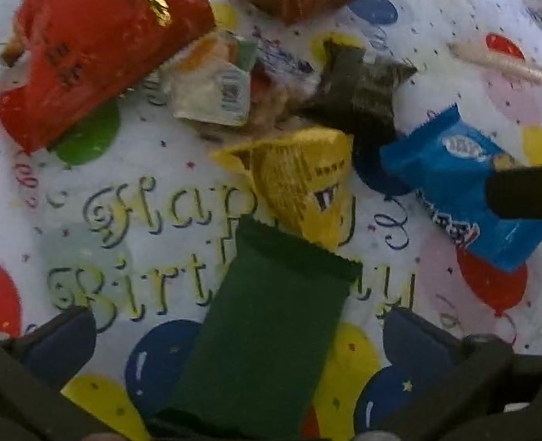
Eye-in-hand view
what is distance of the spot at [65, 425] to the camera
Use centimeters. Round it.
approximately 6 centimeters
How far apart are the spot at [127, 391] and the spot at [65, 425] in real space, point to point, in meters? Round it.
approximately 0.11 meters
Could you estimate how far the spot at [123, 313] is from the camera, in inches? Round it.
approximately 7 inches
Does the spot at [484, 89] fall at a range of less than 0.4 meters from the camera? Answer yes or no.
yes
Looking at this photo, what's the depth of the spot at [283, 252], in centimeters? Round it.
approximately 19 centimeters
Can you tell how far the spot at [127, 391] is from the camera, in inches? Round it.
approximately 6 inches
